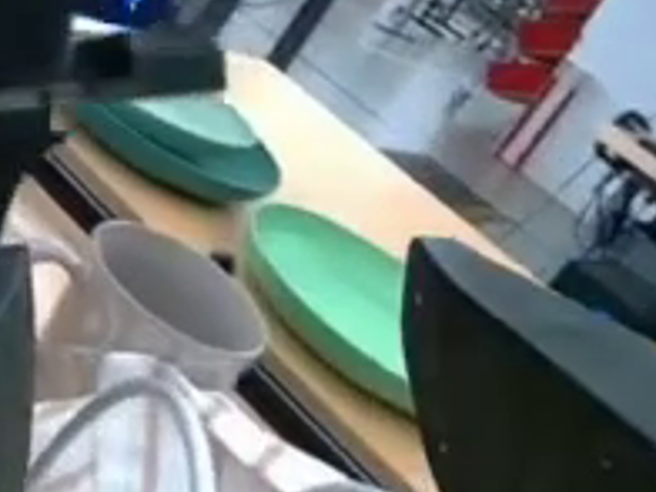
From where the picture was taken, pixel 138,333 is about 504 mm away.
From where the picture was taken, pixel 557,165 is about 4949 mm away.
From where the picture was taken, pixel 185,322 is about 577 mm away.
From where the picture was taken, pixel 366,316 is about 930 mm away.
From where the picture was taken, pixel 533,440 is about 84 mm away.
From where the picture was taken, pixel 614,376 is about 80 mm away.
